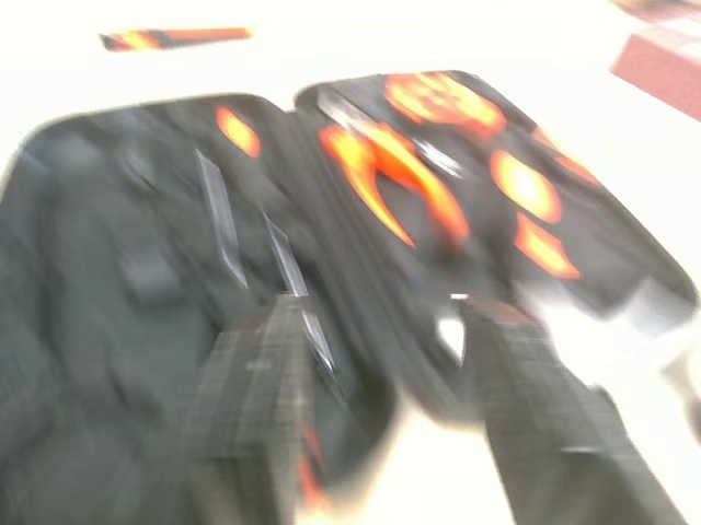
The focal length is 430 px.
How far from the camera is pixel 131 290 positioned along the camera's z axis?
19.1cm

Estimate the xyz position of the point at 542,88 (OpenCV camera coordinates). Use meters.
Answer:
(0.164, -0.151, 0.365)

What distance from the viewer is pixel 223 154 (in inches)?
9.72

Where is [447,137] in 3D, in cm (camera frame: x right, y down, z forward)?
(5.9, -7.8, 26.5)

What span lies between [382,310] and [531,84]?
289 mm

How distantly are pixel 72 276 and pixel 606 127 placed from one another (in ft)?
1.213

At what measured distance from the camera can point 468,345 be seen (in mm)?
90

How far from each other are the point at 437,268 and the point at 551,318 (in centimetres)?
5.5

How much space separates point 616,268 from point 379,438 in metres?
0.146

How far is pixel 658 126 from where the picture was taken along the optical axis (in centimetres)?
33.7

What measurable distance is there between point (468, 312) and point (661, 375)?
0.156m

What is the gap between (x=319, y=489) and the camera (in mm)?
149

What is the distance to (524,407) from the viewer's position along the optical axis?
64 mm

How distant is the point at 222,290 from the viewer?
190mm

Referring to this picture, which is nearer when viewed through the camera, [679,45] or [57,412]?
[57,412]

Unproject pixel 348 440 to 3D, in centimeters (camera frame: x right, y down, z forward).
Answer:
(-0.1, 6.4, 15.6)

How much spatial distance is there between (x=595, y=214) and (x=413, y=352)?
139 millimetres

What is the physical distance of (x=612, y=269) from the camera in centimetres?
21.0

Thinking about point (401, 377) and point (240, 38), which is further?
point (240, 38)

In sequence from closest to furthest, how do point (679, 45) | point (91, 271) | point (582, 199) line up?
point (91, 271)
point (582, 199)
point (679, 45)

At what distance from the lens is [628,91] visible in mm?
371

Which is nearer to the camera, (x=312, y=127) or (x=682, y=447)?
(x=682, y=447)

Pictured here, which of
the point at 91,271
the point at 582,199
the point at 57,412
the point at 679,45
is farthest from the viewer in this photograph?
the point at 679,45
